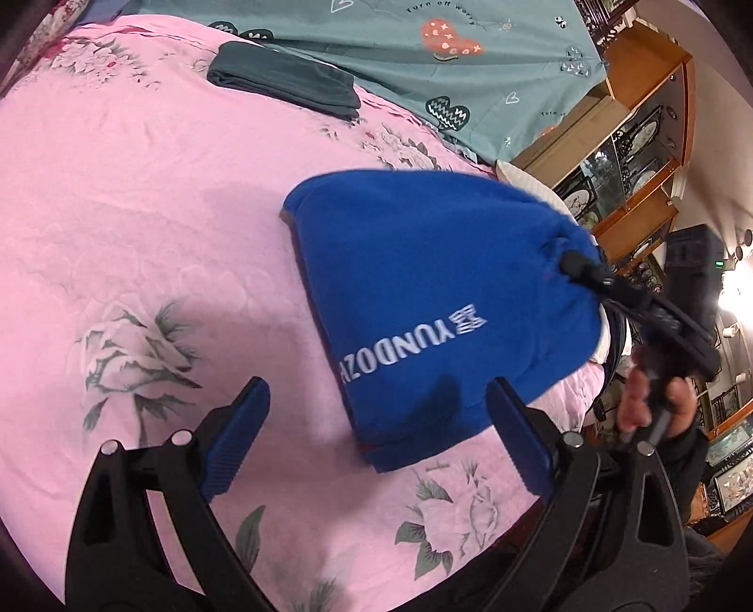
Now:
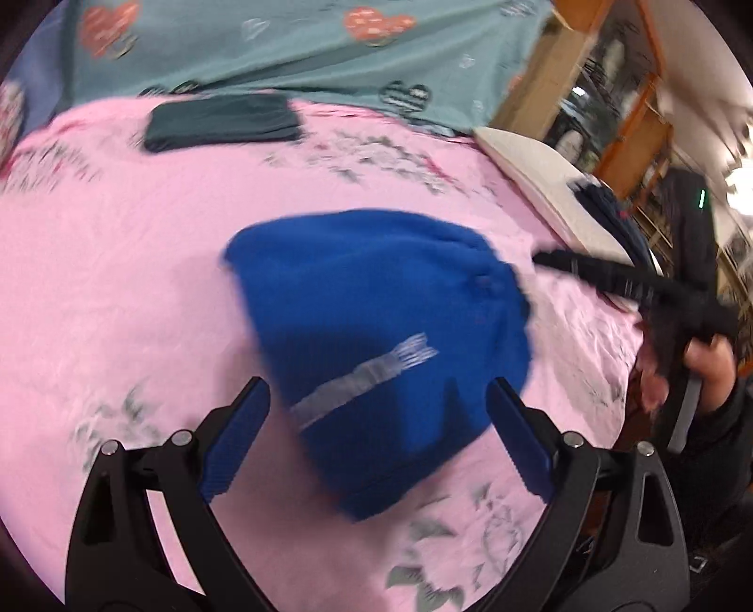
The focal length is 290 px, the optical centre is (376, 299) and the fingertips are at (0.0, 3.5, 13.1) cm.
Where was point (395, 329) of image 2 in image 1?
[451, 298]
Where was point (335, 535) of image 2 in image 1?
[361, 483]
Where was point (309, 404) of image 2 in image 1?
[363, 356]
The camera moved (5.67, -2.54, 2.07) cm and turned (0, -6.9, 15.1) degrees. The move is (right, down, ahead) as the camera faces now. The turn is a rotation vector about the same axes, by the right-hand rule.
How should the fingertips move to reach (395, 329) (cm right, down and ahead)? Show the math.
Same point in image 1: (451, 298)
Lens distortion: small
Corrected for the turn = (451, 298) rotated by (0, 6.9, -15.1) degrees = (486, 273)
Disparity in x = 486 - 395 = 91 px
Pixels from centre = 486 - 376 = 110 px
Depth = (focal length · move right - pixels from centre · move ahead) / disparity = (290 · 5.67 - 110 · 2.07) / 91 = (1644.3 - 227.7) / 91 = 1416.6 / 91 = 15.6 cm
Right of the camera = (x - centre x) · depth / focal length = (395 - 376) · 15.6 / 290 = 1.0 cm
Down from the camera = (y - centre y) · depth / focal length = (329 - 299) · 15.6 / 290 = 1.6 cm
Offset = (right, down, depth) - fingertips = (1.0, 1.6, 15.6) - (0.0, 3.5, 13.1) = (1.0, -1.9, 2.5) cm
Would closing now pinch that exact spot? no
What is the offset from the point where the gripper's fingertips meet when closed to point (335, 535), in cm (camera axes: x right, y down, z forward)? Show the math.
Same point in image 1: (361, 483)
Lens distortion: too large to triangulate
Depth ≈ 11.9 cm
Right of the camera ≈ -2.3 cm
Down from the camera ≈ 13.0 cm
Offset = (right, down, depth) - fingertips = (-2.3, 13.0, 11.9) - (0.0, 3.5, 13.1) = (-2.3, 9.5, -1.2) cm
Would closing now pinch that exact spot? no
